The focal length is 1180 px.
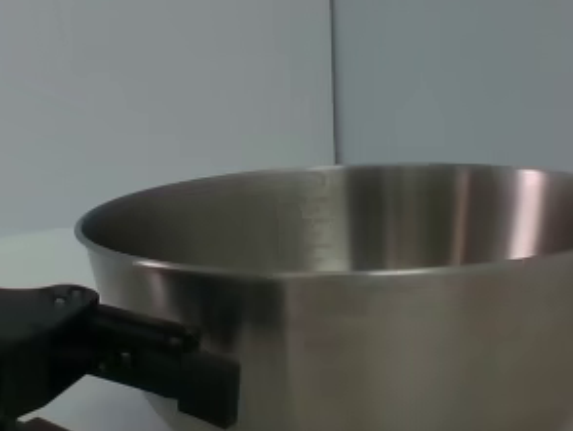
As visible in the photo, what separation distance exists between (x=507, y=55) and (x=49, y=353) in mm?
567

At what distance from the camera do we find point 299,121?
39.42 inches

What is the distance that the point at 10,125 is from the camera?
875 mm

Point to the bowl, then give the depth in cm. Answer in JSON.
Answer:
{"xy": [367, 313], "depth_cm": 37.4}

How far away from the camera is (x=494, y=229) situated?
532 mm

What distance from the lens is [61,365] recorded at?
355mm

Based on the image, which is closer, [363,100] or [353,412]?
[353,412]

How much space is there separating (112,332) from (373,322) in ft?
0.268

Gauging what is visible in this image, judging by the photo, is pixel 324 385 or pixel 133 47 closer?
pixel 324 385

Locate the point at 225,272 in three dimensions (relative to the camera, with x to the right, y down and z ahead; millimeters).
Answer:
(-20, 19, 388)

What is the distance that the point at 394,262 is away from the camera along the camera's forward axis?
1.832ft

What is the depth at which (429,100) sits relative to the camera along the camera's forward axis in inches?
36.34

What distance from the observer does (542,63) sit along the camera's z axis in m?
0.819

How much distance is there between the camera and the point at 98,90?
90.5cm

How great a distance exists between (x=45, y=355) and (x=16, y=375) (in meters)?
0.014

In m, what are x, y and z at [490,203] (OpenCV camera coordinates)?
(0.091, -0.005, 0.535)

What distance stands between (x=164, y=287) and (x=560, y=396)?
14.0 centimetres
